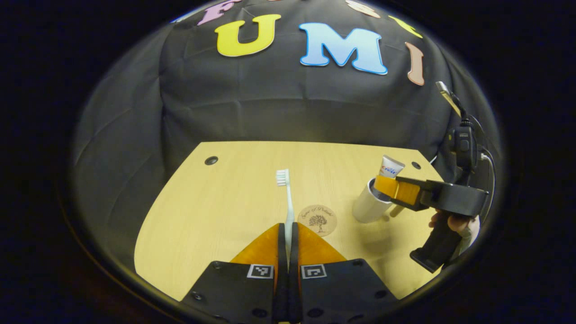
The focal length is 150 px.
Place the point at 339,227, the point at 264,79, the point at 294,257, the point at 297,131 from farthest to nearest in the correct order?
the point at 297,131
the point at 264,79
the point at 339,227
the point at 294,257

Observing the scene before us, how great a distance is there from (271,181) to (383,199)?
314 millimetres

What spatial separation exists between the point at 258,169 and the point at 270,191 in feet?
0.384

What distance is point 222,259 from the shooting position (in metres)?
0.226

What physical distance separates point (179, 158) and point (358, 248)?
3.952ft

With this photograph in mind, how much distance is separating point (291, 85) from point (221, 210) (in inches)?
25.01

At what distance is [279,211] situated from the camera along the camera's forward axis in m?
0.340

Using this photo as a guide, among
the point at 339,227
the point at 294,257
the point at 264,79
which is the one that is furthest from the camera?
the point at 264,79

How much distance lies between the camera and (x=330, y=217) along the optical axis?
0.326 m

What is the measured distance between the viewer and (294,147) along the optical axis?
59.7cm

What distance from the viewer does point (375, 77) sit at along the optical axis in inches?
18.75

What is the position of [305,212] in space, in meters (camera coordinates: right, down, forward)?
(0.043, 0.128, 0.338)

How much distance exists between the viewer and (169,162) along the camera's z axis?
0.860 meters

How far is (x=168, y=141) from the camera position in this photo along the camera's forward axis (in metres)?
0.784

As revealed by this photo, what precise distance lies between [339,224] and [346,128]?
55.7 centimetres

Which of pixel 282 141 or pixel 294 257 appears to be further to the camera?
pixel 282 141

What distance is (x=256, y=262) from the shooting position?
0.070 m

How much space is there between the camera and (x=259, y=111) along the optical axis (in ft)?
2.172

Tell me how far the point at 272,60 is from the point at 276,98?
8.89 inches

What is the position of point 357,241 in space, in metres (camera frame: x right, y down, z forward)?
(0.165, 0.204, 0.270)

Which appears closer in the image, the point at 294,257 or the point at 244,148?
the point at 294,257

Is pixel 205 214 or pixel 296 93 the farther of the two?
pixel 296 93

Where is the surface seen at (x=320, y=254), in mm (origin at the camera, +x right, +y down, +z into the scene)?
(22, 67, 79)
